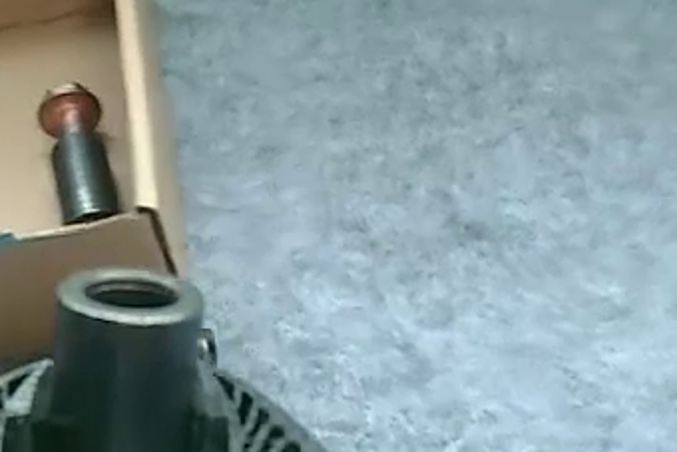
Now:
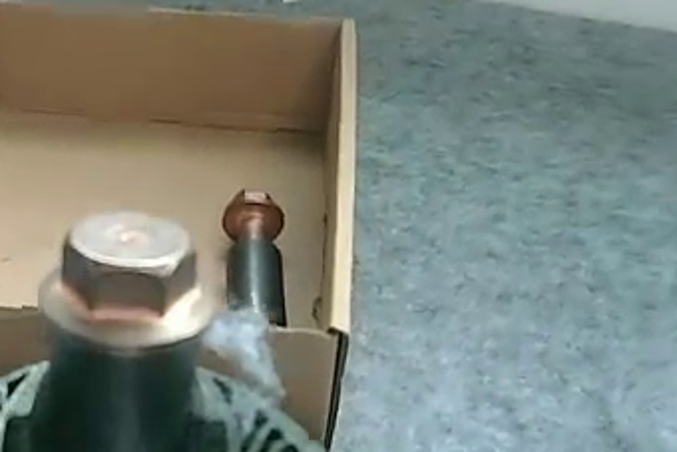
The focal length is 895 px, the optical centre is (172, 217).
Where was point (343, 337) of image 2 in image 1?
[153, 212]
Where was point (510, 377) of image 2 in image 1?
[355, 197]
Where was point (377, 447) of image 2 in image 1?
[238, 303]
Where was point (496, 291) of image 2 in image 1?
[328, 114]
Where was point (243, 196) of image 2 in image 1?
[52, 91]
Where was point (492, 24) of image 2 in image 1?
out of view
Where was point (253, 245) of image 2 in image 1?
[73, 139]
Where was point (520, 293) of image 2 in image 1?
[351, 109]
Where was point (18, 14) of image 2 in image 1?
out of view
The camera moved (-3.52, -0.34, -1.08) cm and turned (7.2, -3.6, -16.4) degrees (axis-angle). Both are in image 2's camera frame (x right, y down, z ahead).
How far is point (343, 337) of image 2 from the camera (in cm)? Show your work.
Same point in image 1: (153, 212)
Lens distortion: small
Without the rotation = (153, 212) rotated by (-7.2, 3.6, 16.4) degrees = (195, 326)
Parallax in x = 195 - 343 = -148 px
Pixels from centre = 195 - 172 = 23 px
Depth = (focal length · move right - pixels from centre · move ahead) / parallax = (895 · (-3.52) - 23 · (-1.08)) / (-148) = (-3150.4 - (-24.84)) / (-148) = -3125.56 / (-148) = 21.1 cm
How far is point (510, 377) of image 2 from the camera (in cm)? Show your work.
Same point in image 1: (355, 197)
Lens distortion: small
Without the rotation = (355, 197) rotated by (-7.2, 3.6, 16.4) degrees = (398, 371)
Parallax in x = 398 - 510 = -112 px
Pixels from centre = 398 - 172 = 226 px
Depth = (focal length · move right - pixels from centre · move ahead) / parallax = (895 · (-3.52) - 226 · (-1.08)) / (-112) = (-3150.4 - (-244.08)) / (-112) = -2906.32 / (-112) = 25.9 cm
